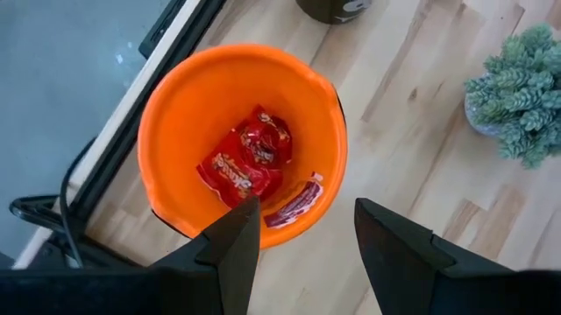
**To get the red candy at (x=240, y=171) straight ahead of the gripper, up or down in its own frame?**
Down.

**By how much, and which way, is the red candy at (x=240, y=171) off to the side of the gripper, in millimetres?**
Left 55 millimetres.

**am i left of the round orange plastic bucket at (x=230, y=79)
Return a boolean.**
False

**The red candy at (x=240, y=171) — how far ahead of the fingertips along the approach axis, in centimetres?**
18.0 centimetres.

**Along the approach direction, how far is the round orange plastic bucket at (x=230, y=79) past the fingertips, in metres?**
0.175 metres.

